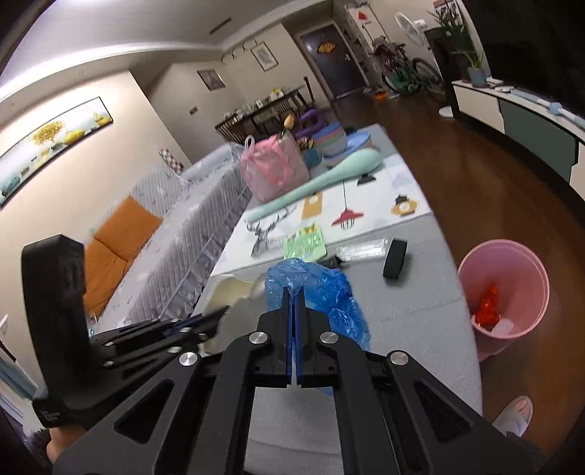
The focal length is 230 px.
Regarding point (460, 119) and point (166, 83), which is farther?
point (166, 83)

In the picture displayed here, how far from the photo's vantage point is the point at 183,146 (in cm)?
316.2

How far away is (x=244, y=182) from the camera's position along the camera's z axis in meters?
1.897

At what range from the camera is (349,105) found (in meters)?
3.697

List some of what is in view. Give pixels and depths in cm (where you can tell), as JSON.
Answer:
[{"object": "pink bin", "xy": [512, 263]}, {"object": "crumpled blue bag", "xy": [321, 288], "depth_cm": 13.3}]

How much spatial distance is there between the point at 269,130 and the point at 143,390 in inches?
201.99

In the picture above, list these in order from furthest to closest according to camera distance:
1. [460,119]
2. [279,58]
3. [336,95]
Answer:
[336,95], [279,58], [460,119]

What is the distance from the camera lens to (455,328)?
218mm

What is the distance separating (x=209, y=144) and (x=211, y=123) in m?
0.348

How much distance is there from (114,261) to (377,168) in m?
1.640

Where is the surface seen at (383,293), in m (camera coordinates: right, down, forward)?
(0.141, 0.083, 0.322)

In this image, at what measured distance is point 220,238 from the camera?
1.460m

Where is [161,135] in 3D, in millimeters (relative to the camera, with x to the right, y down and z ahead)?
(-1535, -1231, 2106)

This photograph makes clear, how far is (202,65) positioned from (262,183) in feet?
13.590

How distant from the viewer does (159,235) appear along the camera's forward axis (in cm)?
135.9

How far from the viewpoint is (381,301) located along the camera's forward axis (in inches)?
12.34

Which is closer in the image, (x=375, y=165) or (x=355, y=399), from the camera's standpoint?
(x=355, y=399)

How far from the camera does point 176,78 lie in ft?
8.275
